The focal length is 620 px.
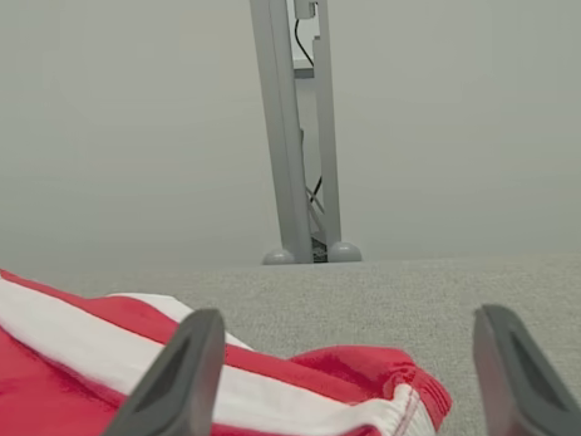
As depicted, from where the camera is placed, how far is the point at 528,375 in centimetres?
8.6

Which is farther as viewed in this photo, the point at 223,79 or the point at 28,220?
the point at 28,220

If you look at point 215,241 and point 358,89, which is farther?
point 215,241

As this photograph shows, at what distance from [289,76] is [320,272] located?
31.1 centimetres

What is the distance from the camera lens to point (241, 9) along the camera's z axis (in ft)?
2.07

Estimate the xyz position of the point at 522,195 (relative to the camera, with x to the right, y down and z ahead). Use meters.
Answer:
(0.257, -0.026, 0.674)

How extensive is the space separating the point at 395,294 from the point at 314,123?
349 millimetres

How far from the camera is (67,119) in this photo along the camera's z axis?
0.68 metres

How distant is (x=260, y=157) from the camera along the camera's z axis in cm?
68.4

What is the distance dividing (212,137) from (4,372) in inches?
17.33

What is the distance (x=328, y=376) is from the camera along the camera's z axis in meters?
0.21

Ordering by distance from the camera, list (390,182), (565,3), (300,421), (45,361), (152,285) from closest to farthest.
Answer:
(300,421) < (45,361) < (152,285) < (565,3) < (390,182)

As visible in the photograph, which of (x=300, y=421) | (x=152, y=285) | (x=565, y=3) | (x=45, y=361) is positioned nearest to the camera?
(x=300, y=421)

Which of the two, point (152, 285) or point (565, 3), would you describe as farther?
point (565, 3)

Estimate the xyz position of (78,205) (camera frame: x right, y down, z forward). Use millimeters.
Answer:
(-237, -13, 716)

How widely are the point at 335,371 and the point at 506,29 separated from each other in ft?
1.67

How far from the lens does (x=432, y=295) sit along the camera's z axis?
357mm

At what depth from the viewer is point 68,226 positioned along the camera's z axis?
28.59 inches

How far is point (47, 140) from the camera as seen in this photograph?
0.69m

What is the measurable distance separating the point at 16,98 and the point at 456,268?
1.664 feet

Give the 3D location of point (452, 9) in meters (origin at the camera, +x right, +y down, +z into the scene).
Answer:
(0.159, -0.204, 0.612)

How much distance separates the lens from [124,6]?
635 millimetres

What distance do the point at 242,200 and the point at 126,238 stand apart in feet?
0.47
